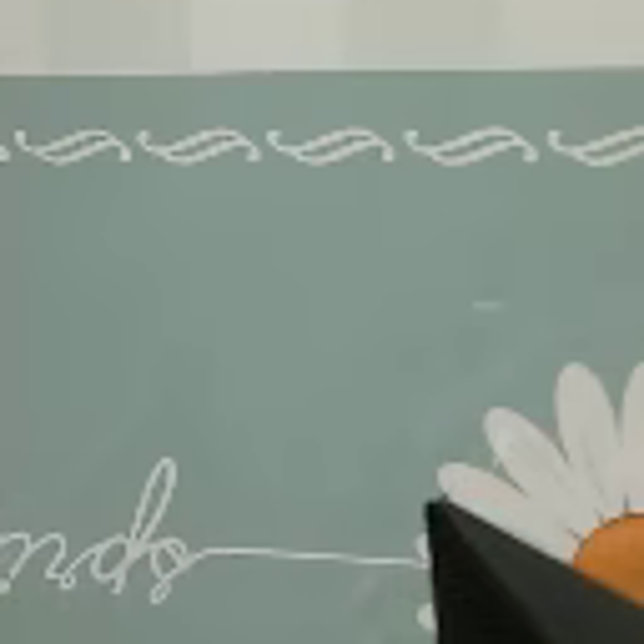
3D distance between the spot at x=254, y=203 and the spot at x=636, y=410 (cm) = 11.3
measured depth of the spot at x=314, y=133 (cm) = 30.1
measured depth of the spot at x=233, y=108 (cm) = 30.2
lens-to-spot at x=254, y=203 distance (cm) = 30.7
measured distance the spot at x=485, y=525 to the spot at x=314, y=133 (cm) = 14.3
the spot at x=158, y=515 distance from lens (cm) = 33.1
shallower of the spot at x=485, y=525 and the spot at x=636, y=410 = spot at x=485, y=525
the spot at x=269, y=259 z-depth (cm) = 31.0
